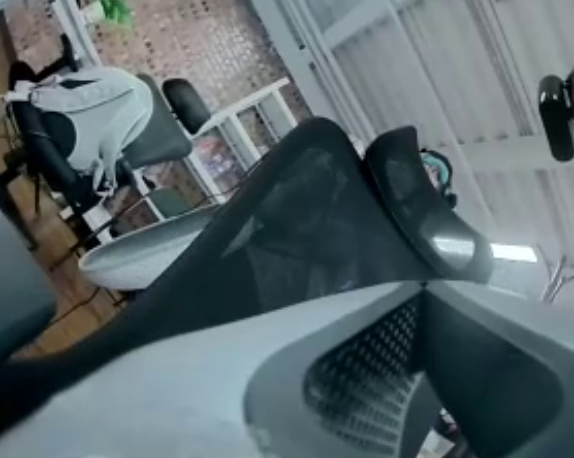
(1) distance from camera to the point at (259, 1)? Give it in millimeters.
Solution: approximately 2473 mm
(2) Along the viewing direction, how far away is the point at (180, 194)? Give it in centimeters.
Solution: approximately 260.4 cm
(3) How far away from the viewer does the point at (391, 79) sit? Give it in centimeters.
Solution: approximately 241.9 cm
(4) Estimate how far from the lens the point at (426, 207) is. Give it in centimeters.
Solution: approximately 48.1 cm
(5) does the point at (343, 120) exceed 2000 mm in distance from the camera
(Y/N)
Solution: Y
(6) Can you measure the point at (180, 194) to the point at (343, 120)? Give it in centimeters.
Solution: approximately 156.8 cm
